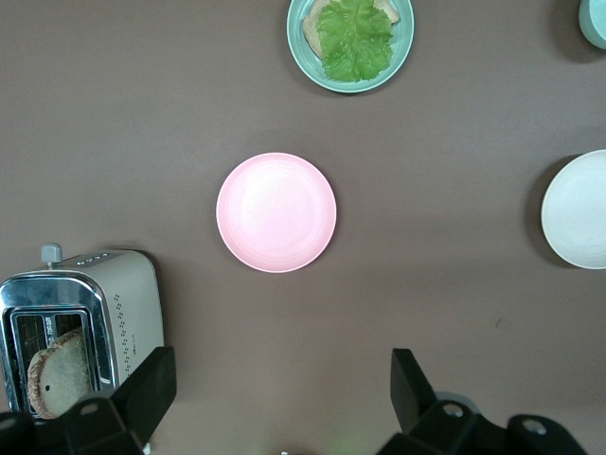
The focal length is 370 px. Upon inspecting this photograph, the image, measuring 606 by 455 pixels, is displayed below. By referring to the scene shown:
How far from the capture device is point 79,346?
0.488 metres

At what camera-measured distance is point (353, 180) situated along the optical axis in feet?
2.040

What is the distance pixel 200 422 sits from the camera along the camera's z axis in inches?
26.99

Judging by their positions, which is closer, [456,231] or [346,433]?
[456,231]

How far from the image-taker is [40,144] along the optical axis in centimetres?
61.9

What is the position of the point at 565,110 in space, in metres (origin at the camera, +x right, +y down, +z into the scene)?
(0.428, -0.200, 0.599)

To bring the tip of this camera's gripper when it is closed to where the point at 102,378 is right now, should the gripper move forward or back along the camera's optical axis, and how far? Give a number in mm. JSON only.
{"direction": "forward", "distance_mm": 326}

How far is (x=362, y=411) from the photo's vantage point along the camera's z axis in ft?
2.222

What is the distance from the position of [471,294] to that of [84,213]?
691 mm

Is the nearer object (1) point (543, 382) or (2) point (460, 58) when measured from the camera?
(2) point (460, 58)

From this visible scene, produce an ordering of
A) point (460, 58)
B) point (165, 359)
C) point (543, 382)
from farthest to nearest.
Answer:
1. point (543, 382)
2. point (460, 58)
3. point (165, 359)

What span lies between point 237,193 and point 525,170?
1.594 feet

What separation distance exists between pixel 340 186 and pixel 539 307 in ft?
1.359

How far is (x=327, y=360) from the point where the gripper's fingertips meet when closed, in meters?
0.531

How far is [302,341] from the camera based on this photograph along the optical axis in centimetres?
66.1

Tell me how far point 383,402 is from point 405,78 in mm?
571

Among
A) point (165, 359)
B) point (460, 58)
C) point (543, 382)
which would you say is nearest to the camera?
point (165, 359)

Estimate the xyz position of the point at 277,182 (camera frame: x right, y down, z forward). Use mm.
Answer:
(-47, -82, 618)

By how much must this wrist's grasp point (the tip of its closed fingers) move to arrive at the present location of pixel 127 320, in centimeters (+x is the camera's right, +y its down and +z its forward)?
(-24.8, 6.7, 36.4)

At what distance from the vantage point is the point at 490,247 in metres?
0.632

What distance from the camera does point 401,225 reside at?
63.0 cm

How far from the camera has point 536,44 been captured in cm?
58.6

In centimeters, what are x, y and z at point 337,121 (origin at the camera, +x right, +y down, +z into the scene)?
(5.2, -18.2, 60.9)

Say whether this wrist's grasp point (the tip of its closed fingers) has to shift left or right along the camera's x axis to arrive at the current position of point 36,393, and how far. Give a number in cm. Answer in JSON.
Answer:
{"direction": "left", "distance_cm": 31.5}

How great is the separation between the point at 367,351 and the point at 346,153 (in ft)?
1.157

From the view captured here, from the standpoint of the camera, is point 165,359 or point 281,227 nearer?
point 165,359

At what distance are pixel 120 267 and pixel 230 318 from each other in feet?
0.674
